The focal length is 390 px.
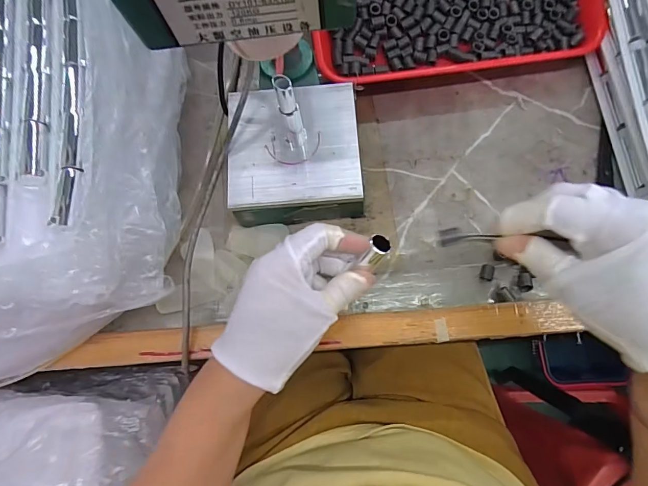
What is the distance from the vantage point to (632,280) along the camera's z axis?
19.9 centimetres

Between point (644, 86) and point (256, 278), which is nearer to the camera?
point (256, 278)

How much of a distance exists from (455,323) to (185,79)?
1.204 ft

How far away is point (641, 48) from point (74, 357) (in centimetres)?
58.4

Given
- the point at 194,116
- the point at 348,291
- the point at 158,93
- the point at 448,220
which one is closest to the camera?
the point at 348,291

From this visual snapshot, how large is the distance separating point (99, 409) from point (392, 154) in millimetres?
372

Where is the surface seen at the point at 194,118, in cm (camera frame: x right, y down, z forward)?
(-14.3, -13.8, 43.7)

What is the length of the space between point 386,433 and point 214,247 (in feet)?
0.806

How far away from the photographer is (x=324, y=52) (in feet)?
1.328

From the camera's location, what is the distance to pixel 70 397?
36.5 cm

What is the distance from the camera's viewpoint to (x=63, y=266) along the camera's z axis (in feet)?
0.894

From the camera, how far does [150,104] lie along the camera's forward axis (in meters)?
0.336

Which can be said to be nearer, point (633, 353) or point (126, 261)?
point (633, 353)

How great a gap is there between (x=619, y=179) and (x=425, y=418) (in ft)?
1.008

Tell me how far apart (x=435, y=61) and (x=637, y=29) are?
0.188 m

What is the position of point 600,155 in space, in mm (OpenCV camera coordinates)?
(284, -89, 391)

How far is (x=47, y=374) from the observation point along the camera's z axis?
1.604 feet

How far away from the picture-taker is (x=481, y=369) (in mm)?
439

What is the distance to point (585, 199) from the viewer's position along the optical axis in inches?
8.38

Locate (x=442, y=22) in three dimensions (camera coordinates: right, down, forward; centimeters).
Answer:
(12.9, -23.8, 41.6)

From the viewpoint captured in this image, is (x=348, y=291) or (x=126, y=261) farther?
(x=126, y=261)

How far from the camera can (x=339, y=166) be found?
353 millimetres

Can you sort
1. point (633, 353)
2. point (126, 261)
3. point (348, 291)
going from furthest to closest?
1. point (126, 261)
2. point (348, 291)
3. point (633, 353)
